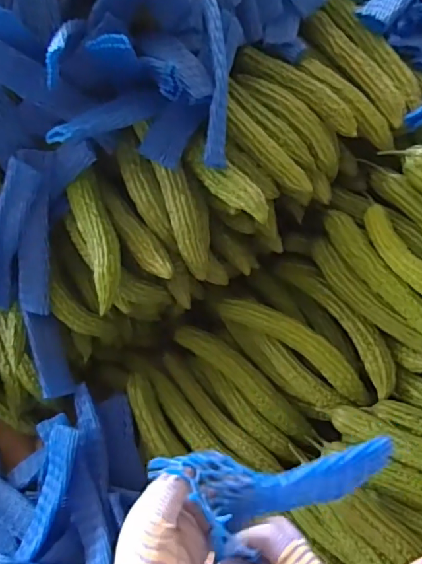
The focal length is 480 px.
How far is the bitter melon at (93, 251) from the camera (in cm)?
68.4
